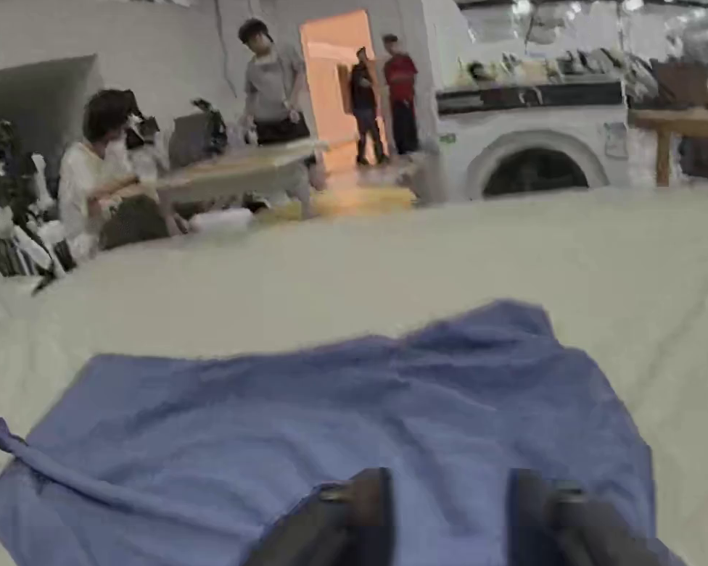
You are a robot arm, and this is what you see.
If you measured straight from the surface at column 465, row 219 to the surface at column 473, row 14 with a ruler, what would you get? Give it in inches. 302.6 inches
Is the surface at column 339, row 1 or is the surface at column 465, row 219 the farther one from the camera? The surface at column 339, row 1
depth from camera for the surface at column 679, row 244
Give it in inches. 19.3 inches
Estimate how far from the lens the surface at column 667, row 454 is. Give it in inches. 8.4 inches
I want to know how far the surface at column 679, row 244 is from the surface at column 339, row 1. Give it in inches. 254.2 inches
